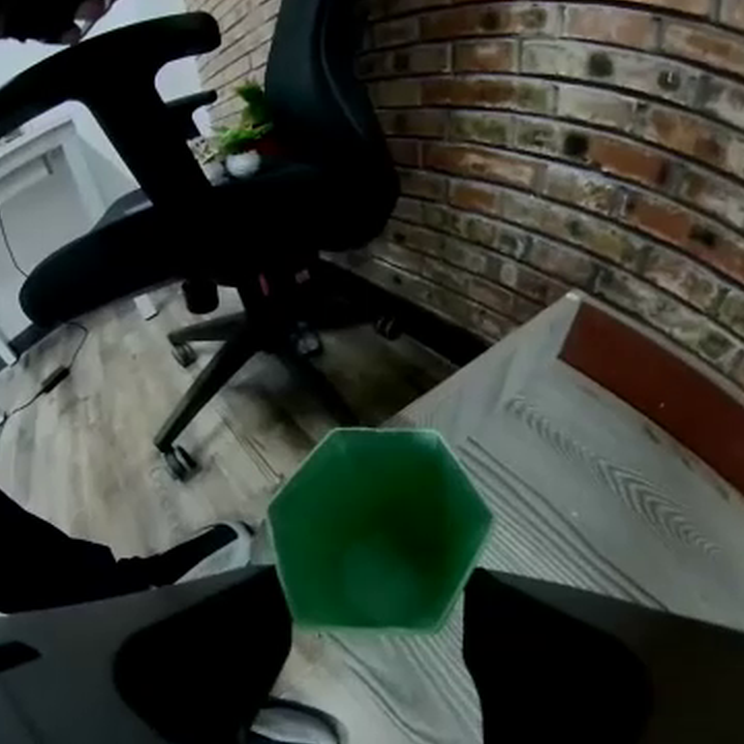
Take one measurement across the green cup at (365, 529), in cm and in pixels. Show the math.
Physical span ≈ 6.8 cm
Opposite edges: (271, 527), (488, 532)
Apparent span = sqrt((488 - 271)^2 + (532 - 527)^2) = 217 px
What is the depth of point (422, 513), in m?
0.107
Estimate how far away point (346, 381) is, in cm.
74.1
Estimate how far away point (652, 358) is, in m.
0.191
